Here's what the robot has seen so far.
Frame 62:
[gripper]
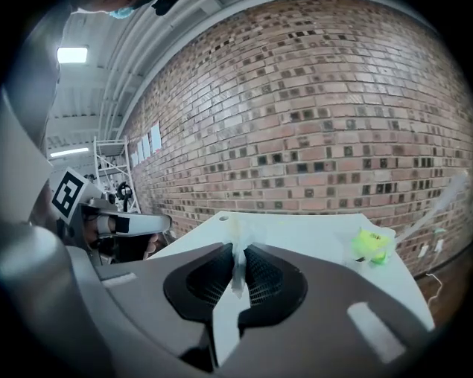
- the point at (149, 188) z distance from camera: 129.5 centimeters
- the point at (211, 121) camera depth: 63.3 centimeters
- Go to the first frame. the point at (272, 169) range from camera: 53.7 centimeters
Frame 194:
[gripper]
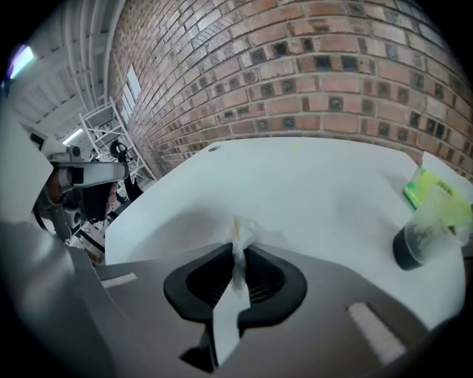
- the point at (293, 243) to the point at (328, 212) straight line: 6.9 centimeters
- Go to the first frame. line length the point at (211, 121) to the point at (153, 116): 89.6 centimeters
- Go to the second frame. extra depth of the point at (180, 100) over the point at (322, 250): 39.0 centimeters
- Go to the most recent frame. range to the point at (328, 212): 12.8 centimeters
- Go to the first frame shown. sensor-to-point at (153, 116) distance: 94.2 centimeters
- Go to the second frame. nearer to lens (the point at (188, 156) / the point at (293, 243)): the point at (293, 243)
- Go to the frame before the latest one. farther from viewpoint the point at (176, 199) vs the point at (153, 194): the point at (153, 194)
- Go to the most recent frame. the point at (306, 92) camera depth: 23.7 centimeters
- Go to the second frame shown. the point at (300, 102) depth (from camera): 26.8 centimeters
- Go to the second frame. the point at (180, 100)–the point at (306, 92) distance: 61.2 centimeters
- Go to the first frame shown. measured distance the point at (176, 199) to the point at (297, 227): 100.4 centimeters
